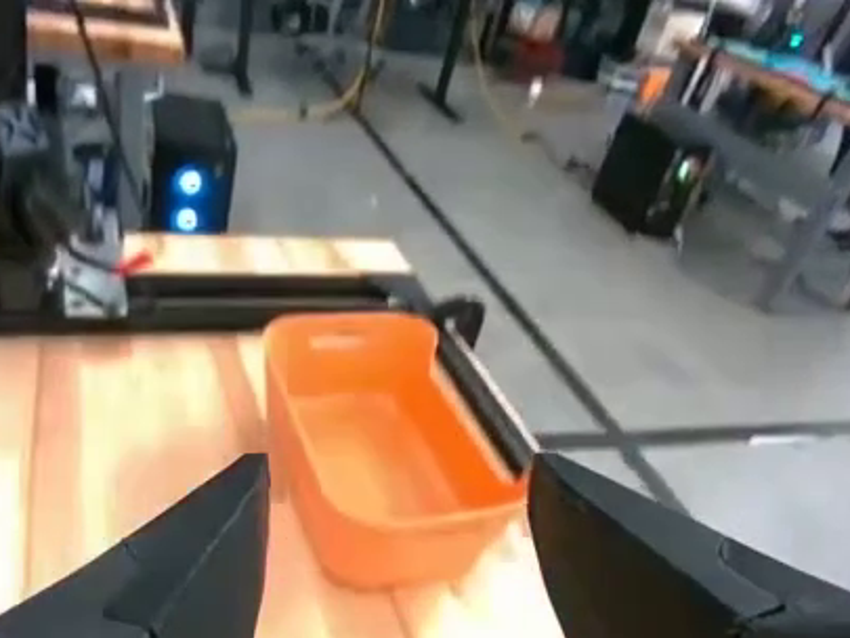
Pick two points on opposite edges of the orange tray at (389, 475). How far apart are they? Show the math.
True span ~ 22.0 cm
Opposite edges: (300, 315), (454, 576)
Span in pixels = sqrt((454 - 300)**2 + (576 - 315)**2) = 303 px
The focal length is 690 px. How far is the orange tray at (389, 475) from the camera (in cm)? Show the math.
Depth = focal length * true span / span in pixels = 690 * 22.0 / 303 = 50.1 cm
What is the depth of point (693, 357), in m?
2.507
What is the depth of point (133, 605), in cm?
6.0
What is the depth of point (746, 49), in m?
3.122
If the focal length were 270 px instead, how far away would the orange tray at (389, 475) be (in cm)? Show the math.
Depth = focal length * true span / span in pixels = 270 * 22.0 / 303 = 19.6 cm
